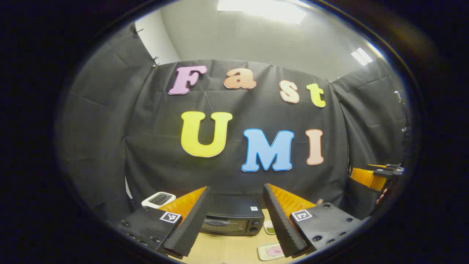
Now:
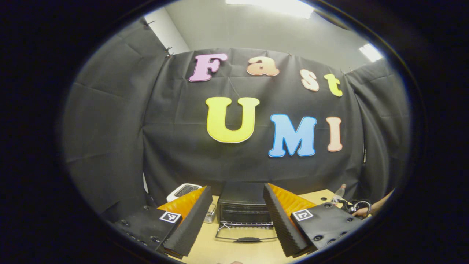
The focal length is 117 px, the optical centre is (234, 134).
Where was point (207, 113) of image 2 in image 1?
[182, 127]
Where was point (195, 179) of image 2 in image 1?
[170, 188]
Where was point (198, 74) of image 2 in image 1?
[177, 87]
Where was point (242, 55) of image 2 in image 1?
[221, 67]
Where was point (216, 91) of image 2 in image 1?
[192, 105]
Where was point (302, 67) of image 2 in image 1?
[282, 78]
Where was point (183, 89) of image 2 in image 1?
[162, 102]
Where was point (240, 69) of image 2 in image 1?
[217, 82]
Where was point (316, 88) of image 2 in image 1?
[296, 100]
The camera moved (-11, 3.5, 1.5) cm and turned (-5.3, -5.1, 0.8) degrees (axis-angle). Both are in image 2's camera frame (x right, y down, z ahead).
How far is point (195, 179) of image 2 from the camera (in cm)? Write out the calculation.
Match in image 1: (170, 188)
Lens distortion: too large to triangulate
Depth by eye ≈ 73.7 cm
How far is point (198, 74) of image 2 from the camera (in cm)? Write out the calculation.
Match in image 1: (177, 87)
Lens distortion: too large to triangulate
Depth by eye ≈ 78.7 cm
